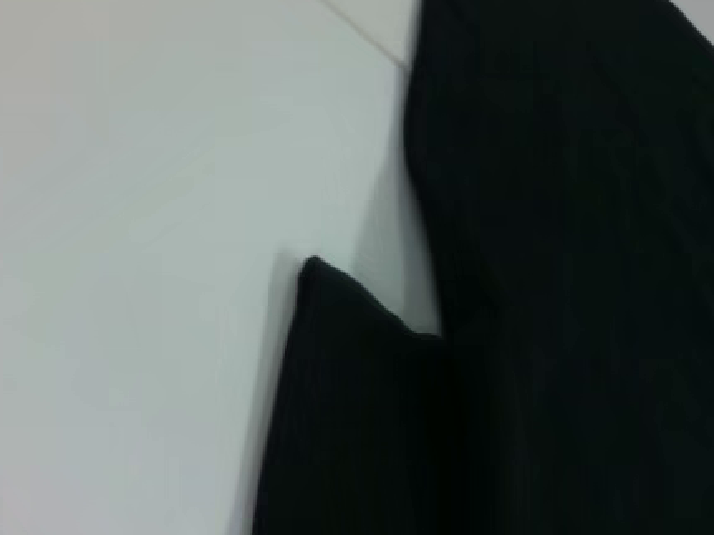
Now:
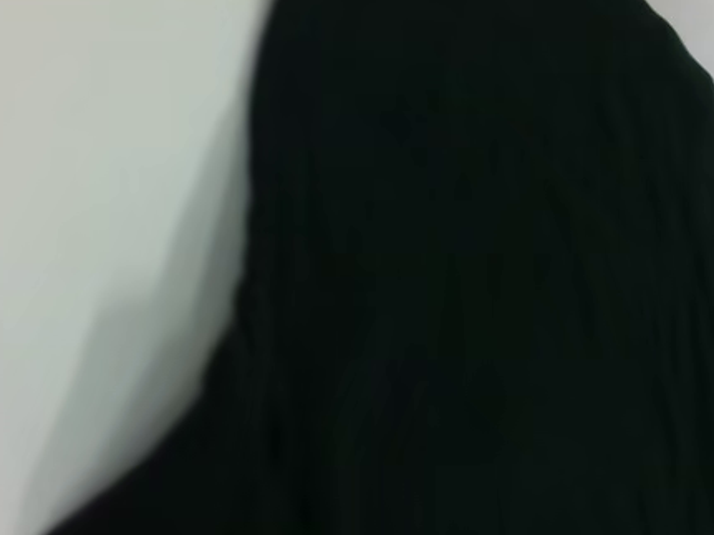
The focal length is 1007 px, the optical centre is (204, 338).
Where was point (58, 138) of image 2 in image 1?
[250, 190]
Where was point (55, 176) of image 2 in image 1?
[252, 222]
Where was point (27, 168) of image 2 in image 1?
[230, 216]
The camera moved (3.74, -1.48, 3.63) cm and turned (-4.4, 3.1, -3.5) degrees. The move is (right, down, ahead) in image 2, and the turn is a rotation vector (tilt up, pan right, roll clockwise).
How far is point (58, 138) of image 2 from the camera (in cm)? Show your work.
In image 1: (250, 190)
Lens distortion: small
Corrected for the turn = (250, 190) rotated by (4.4, -3.1, 3.5) degrees = (207, 112)
Parallax in x = 207 - 58 = 149 px
Pixels from centre = 207 - 204 = 3 px
Depth = (focal length × move right - pixels from centre × move ahead) / parallax = (1007 × 3.74 - 3 × 3.63) / 149 = (3766.18 - 10.89) / 149 = 3755.29 / 149 = 25.2 cm
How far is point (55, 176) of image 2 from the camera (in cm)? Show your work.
In image 1: (252, 222)
Lens distortion: small
Corrected for the turn = (252, 222) rotated by (4.4, -3.1, 3.5) degrees = (207, 145)
Parallax in x = 207 - 55 = 152 px
Pixels from centre = 207 - 204 = 3 px
Depth = (focal length × move right - pixels from centre × move ahead) / parallax = (1007 × 3.74 - 3 × 3.63) / 152 = (3766.18 - 10.89) / 152 = 3755.29 / 152 = 24.7 cm
